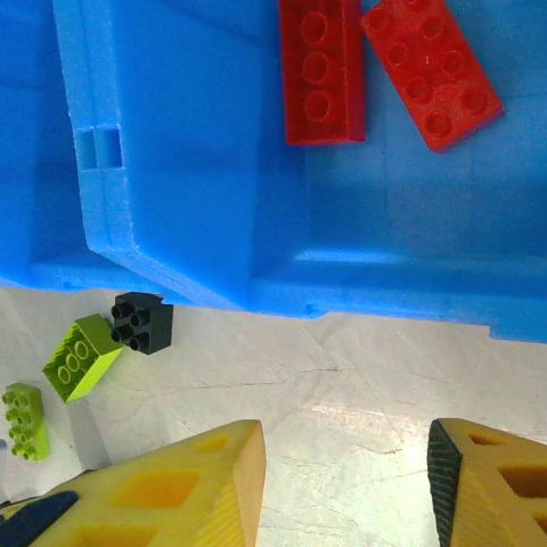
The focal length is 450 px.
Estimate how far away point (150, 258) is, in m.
0.147
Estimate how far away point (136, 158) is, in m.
0.139
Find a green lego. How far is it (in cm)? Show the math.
Location: (24, 413)
Edges: (19, 383), (32, 460)
Apparent size = √((32 − 19)² + (460 − 383)²) = 78 px
Physical size ≈ 6.6 cm
Depth = focal length × physical size / apparent size = 450 × 6.6 / 78 = 38.1 cm
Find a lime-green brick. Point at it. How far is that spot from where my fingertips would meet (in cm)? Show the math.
Where the fingertips would meet: pixel (347, 443), depth ≈ 9.3 cm
Lime-green brick: pixel (86, 353), depth ≈ 30.4 cm
Ahead = object depth − fingertip depth = 30.4 − 9.3 = 21.1 cm
Right of the fingertips ≈ -17.5 cm
Down from the fingertips ≈ 1.9 cm
Distance = √(ahead² + right² + down²) = √(21.1² + (-17.5)² + 1.9²) = 27.5 cm
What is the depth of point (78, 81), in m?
0.136
